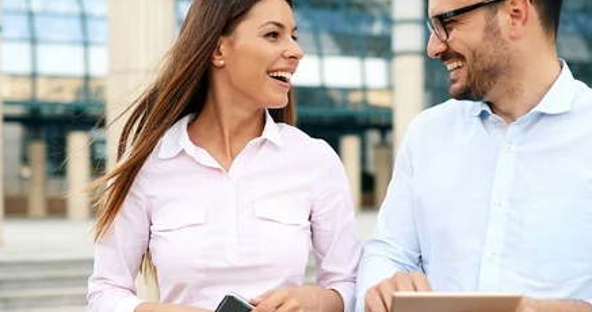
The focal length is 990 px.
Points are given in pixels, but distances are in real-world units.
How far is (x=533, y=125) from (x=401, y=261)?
1.59 ft

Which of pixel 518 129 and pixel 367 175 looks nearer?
pixel 518 129

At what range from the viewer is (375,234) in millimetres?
2649

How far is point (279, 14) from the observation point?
271 cm

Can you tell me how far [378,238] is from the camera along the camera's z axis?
262 centimetres

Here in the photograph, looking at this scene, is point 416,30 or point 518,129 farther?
point 416,30

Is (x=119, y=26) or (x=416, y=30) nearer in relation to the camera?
(x=119, y=26)

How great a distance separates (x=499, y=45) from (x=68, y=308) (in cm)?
1042

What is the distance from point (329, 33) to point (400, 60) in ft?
36.9

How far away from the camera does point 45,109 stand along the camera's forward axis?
27.7 meters

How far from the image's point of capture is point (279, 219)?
2692 mm

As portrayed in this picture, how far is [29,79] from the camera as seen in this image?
82.8 ft

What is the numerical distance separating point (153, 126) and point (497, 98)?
0.99m

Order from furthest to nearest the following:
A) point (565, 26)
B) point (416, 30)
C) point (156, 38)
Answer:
point (565, 26) → point (416, 30) → point (156, 38)

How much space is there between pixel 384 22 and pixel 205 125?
26.4 metres

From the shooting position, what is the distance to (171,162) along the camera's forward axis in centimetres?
277

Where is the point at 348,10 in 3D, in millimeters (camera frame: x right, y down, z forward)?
(1536, -4239, 28842)

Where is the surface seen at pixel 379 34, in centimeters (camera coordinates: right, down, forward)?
(241, -348, 2846)

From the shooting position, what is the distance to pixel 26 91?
2521 centimetres

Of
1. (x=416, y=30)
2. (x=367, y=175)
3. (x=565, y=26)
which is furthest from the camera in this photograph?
(x=367, y=175)

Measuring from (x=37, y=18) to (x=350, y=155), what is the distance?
1075cm

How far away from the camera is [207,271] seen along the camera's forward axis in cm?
267

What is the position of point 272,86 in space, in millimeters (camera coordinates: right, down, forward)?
(-63, -191, 2699)
